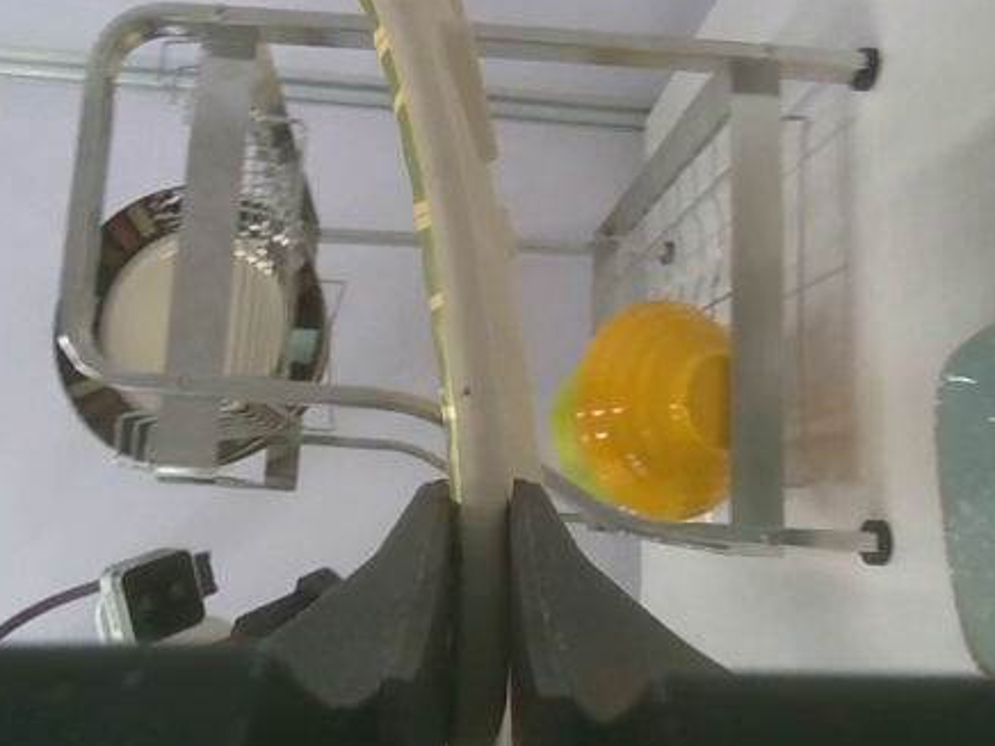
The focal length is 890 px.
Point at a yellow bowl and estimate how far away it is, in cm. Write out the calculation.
Pixel: (656, 404)
Edge pixels: (578, 410), (731, 410)
Size in pixels = 731 − 578 = 153 px
Physical size ≈ 8.1 cm
Depth = focal length × physical size ÷ size in pixels = 890 × 8.1 ÷ 153 = 47.1 cm
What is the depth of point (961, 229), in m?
0.407
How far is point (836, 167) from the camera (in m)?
0.535
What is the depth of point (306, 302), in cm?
69.9
